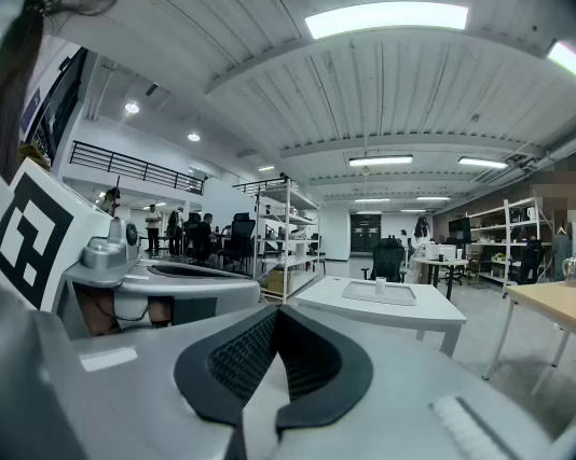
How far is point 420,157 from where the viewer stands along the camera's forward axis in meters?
2.134

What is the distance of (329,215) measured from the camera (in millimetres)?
4912

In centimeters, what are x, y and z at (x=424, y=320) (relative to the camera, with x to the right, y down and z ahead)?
(41.0, 26.9, 36.7)

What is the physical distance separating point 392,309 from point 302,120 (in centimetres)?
201.0

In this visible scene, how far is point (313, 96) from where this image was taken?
4.351 feet

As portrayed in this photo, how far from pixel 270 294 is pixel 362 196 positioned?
365.1 centimetres

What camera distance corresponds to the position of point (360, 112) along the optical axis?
1465 mm

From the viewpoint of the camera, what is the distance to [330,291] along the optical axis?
684mm

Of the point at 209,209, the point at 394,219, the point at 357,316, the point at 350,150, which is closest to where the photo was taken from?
the point at 357,316

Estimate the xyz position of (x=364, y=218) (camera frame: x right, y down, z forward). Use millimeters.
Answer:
(2352, -369, 4774)

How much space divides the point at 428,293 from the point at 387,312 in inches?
12.76

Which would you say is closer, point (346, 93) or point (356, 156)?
point (346, 93)

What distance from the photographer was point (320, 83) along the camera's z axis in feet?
3.794

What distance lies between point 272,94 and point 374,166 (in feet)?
7.472

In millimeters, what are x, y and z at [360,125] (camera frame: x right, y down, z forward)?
(887, -1267, 1688)

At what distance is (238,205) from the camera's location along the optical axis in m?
5.672

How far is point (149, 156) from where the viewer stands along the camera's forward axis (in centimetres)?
388.8

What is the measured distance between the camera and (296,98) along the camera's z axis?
137.2cm

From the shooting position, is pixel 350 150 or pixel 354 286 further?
pixel 350 150

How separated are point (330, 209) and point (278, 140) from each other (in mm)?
3167

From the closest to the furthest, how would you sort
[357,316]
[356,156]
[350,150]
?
[357,316] < [350,150] < [356,156]

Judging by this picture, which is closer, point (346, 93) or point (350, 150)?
point (346, 93)

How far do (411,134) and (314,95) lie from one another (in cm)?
134.0
